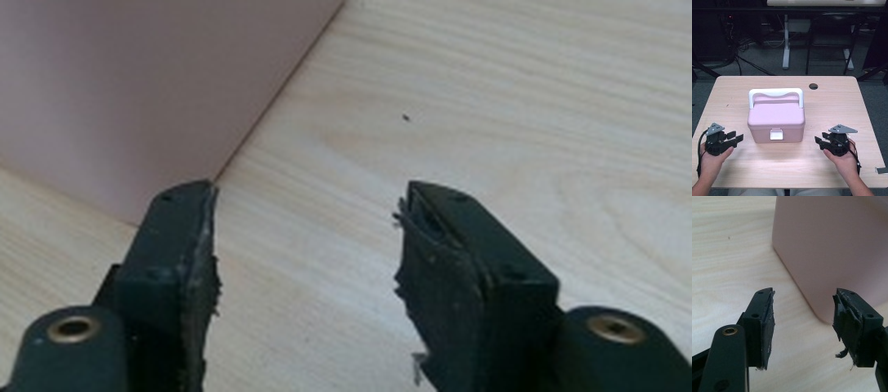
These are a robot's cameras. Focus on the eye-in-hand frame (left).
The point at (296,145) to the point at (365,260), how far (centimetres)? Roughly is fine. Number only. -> 5
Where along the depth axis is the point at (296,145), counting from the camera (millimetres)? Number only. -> 209
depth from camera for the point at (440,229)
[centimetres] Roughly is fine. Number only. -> 9
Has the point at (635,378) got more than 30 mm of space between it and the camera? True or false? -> true
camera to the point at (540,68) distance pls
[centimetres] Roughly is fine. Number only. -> 23
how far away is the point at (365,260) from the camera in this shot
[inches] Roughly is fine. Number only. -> 7
